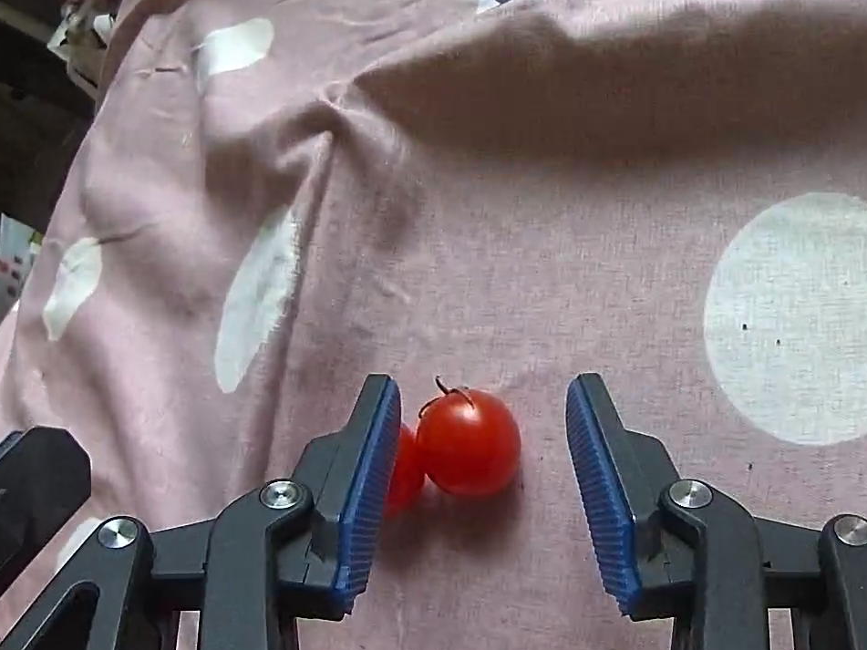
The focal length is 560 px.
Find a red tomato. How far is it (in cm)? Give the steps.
Pixel: (467, 428)
Opposite edges: (416, 428), (518, 456)
Apparent size = sqrt((518 - 416)^2 + (456 - 428)^2) = 106 px
Physical size ≈ 2.7 cm
Depth = focal length * physical size / apparent size = 560 * 2.7 / 106 = 14.3 cm
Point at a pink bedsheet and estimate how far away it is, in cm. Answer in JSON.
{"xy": [720, 16], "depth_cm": 14.4}
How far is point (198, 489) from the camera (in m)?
0.157
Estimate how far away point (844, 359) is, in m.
0.120
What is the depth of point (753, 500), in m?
0.116
